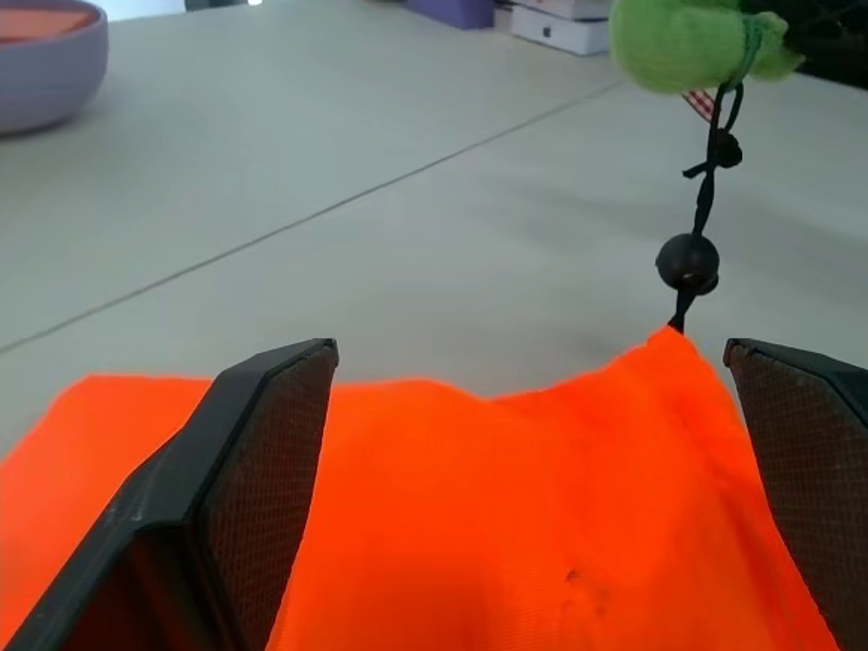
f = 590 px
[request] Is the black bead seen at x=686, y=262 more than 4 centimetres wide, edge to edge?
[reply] No.
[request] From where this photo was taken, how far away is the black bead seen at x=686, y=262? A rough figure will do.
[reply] The depth is 17 centimetres.
